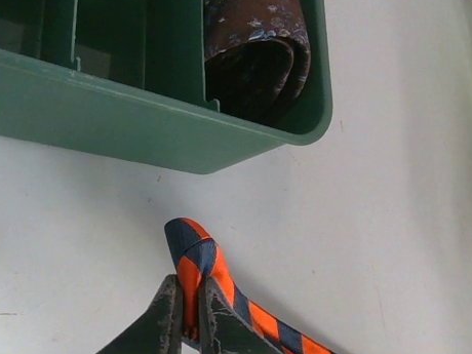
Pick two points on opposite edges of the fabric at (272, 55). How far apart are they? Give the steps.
Actual size ≈ 4.8 cm
Opposite edges: (205, 55), (310, 55)
Size in pixels = 310 - 205 = 105 px
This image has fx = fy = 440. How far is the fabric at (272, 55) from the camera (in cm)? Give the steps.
Distance from the camera = focal length · actual size / size in pixels = 440 · 4.8 / 105 = 20.1 cm
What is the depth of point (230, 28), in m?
0.195
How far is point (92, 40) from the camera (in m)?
0.249
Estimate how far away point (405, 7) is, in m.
0.448
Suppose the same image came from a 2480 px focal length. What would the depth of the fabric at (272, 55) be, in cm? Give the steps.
Distance from the camera = focal length · actual size / size in pixels = 2480 · 4.8 / 105 = 113.4 cm
